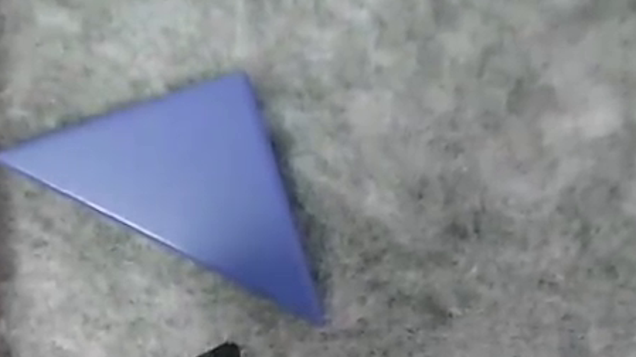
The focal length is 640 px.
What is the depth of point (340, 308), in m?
0.131
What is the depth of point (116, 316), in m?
0.130
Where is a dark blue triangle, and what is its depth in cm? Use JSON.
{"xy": [177, 184], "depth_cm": 11.8}
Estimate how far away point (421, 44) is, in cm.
12.2
